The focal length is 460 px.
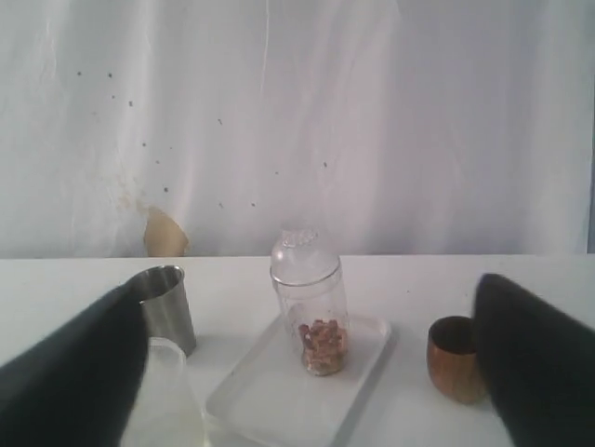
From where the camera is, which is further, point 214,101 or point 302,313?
point 214,101

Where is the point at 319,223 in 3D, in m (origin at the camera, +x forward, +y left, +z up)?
(0.875, -0.044, -0.040)

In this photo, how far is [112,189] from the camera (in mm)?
948

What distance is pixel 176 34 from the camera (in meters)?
0.785

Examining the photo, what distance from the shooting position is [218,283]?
33.72 inches

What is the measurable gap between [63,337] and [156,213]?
89.2 centimetres

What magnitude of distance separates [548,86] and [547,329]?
71.4 cm

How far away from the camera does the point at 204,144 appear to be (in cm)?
85.8

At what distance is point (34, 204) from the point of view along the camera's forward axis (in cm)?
100.4

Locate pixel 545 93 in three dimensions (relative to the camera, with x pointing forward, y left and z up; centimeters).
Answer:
(69.4, -37.3, 16.4)

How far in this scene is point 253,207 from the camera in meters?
0.892

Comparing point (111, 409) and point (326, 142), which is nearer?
point (111, 409)

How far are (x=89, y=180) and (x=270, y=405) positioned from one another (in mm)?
619

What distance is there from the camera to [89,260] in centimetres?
101.5

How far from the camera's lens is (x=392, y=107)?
752 millimetres

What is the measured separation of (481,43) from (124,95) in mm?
617

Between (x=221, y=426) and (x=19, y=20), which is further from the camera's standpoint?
(x=19, y=20)
